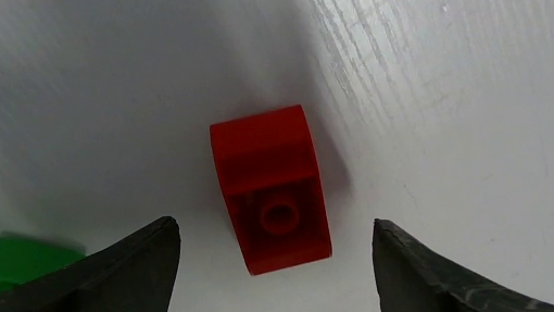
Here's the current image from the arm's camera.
Report the longest visible dimension of the red lego at pixel x=267, y=170.
Answer:
0.057 metres
Could a parallel gripper set to 0.01 metres close around the red lego at pixel x=267, y=170? Reply YES or NO.
Answer:
NO
Give me the depth of the red lego at pixel x=267, y=170.
Answer:
0.137 metres
